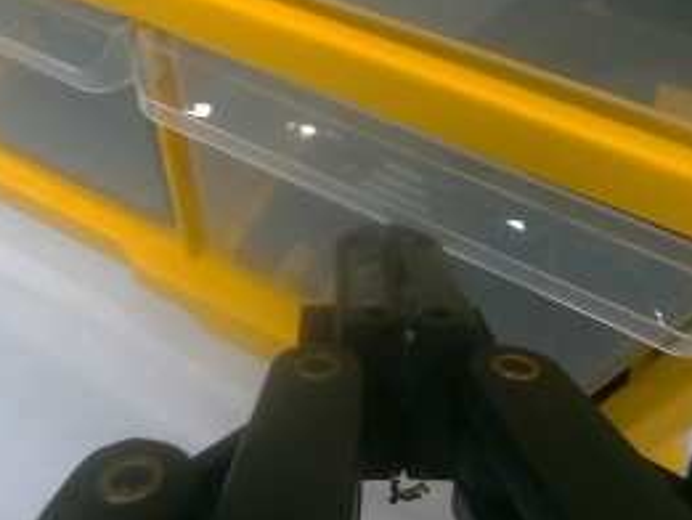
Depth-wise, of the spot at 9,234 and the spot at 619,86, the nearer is the spot at 619,86.
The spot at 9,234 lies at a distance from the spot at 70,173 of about 4.6cm.
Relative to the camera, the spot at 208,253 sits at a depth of 17.6cm.
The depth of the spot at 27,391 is 17.6cm.
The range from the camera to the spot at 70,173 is 18.3cm.
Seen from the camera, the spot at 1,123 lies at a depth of 17.9cm.
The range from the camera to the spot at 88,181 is 18.1cm.
